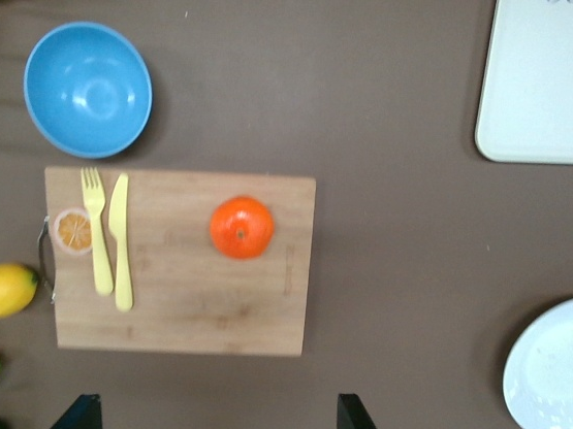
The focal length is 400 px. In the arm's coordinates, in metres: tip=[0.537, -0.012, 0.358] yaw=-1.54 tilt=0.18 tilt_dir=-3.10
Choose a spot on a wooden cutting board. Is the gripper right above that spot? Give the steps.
Wooden cutting board: pixel (204, 301)
Where the gripper would land: (235, 237)
Offset right in the picture ≈ -0.044 m
Offset up in the picture ≈ -0.098 m
Picture right, in the arm's axes = (cos(yaw), sin(yaw)) = (cos(-1.54), sin(-1.54)) = (0.031, -1.000)
Picture up, in the arm's axes = (-sin(yaw), cos(yaw)) = (1.000, 0.031)
Move = offset right * picture right + offset up * picture up = -0.044 * (0.031, -1.000) + (-0.098) * (1.000, 0.031) = (-0.099, 0.041) m
New position = tip + move = (0.537, -0.012) + (-0.099, 0.041) = (0.438, 0.029) m
Distance to move = sqrt((-0.099)^2 + 0.041^2) = 0.107 m
Lined up (within 0.02 m)? 0.107 >= 0.02, so no
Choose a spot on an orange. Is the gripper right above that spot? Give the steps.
Orange: pixel (241, 222)
Where the gripper would land: (235, 237)
Offset right in the picture ≈ 0.007 m
Offset up in the picture ≈ 0.017 m
Picture right, in the arm's axes = (cos(yaw), sin(yaw)) = (cos(-1.54), sin(-1.54)) = (0.031, -1.000)
Picture up, in the arm's axes = (-sin(yaw), cos(yaw)) = (1.000, 0.031)
Move = offset right * picture right + offset up * picture up = 0.007 * (0.031, -1.000) + 0.017 * (1.000, 0.031) = (0.017, -0.006) m
New position = tip + move = (0.537, -0.012) + (0.017, -0.006) = (0.554, -0.018) m
Distance to move = sqrt(0.017^2 + (-0.006)^2) = 0.018 m
Lined up (within 0.02 m)? 0.018 < 0.02, so yes
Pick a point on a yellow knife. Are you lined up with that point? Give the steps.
Yellow knife: pixel (124, 299)
Where the gripper would land: (235, 237)
Offset right in the picture ≈ -0.147 m
Offset up in the picture ≈ -0.090 m
Picture right, in the arm's axes = (cos(yaw), sin(yaw)) = (cos(-1.54), sin(-1.54)) = (0.031, -1.000)
Picture up, in the arm's axes = (-sin(yaw), cos(yaw)) = (1.000, 0.031)
Move = offset right * picture right + offset up * picture up = -0.147 * (0.031, -1.000) + (-0.090) * (1.000, 0.031) = (-0.095, 0.144) m
New position = tip + move = (0.537, -0.012) + (-0.095, 0.144) = (0.442, 0.132) m
Distance to move = sqrt((-0.095)^2 + 0.144^2) = 0.173 m
Lined up (within 0.02 m)? 0.173 >= 0.02, so no
